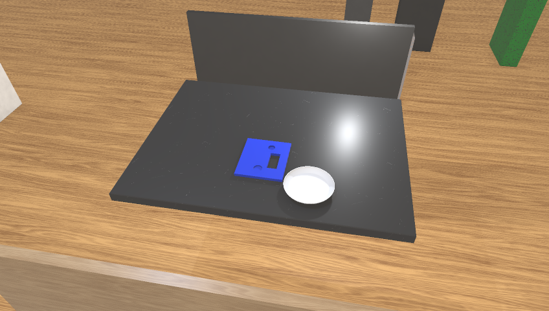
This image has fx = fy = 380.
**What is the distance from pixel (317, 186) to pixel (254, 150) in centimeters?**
22.3 cm

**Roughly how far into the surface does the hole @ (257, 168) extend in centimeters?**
0.4 cm

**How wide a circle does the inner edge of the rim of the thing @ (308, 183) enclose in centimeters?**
13.2 cm

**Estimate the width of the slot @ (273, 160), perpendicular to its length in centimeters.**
2.8 cm

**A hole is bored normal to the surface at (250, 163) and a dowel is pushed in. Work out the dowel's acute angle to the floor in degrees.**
89°

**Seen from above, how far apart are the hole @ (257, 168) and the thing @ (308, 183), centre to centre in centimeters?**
15.3 cm

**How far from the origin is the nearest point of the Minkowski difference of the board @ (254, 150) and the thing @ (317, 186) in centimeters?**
0.9 cm

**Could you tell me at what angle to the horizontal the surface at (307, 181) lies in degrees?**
0°

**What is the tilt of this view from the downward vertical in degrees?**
48°

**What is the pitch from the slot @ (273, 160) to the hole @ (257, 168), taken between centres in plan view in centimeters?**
5.3 cm

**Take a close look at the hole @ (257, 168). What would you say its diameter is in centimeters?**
2.5 cm

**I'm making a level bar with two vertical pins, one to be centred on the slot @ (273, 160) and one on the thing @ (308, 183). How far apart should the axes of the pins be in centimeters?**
13.5 cm

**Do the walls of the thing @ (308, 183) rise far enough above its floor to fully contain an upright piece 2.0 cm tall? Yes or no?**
no

